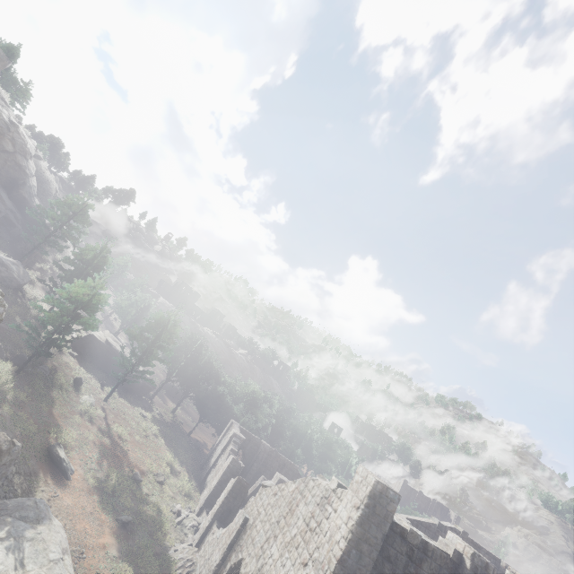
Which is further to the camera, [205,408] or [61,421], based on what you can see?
[205,408]

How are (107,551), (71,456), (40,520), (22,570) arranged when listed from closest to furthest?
(22,570) < (40,520) < (107,551) < (71,456)

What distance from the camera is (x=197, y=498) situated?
2873 cm

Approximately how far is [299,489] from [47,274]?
153ft

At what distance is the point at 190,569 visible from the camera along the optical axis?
63.9 ft

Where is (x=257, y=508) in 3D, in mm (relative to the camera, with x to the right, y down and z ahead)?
(-1819, 13793, 17906)

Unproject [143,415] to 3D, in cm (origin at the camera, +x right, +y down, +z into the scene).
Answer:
(-1735, 1561, 3481)

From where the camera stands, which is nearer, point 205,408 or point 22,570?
point 22,570

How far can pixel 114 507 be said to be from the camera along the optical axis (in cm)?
1950

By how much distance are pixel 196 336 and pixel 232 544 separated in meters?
32.8

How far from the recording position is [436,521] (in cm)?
2127

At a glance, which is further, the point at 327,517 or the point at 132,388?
the point at 132,388

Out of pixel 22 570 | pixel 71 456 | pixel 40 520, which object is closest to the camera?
pixel 22 570

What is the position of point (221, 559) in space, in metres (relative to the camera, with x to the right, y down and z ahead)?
(-3.89, 16.30, 17.19)

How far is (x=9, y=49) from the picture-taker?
174 feet

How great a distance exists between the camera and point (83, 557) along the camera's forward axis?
15109 mm

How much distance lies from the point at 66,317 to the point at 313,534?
78.9 feet

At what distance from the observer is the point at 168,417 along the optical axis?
1710 inches

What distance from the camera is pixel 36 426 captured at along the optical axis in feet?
61.6

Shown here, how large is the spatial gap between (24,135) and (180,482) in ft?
162

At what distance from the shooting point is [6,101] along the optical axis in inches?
1939

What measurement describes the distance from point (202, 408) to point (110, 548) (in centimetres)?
2762

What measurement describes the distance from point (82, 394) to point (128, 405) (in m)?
7.76
